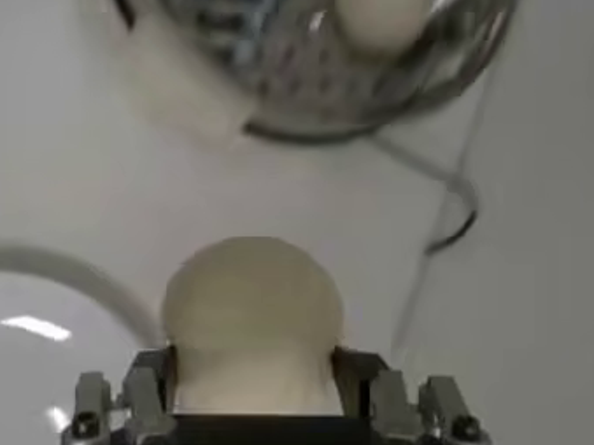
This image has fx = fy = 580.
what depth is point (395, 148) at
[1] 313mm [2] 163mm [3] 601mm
3
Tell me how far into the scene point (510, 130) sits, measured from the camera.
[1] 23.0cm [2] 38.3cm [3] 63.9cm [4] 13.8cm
3
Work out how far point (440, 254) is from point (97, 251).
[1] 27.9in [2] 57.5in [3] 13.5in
3
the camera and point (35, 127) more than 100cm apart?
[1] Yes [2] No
2
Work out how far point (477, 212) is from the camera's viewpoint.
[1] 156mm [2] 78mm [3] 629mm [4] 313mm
3
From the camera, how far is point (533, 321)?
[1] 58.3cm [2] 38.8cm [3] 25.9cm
1
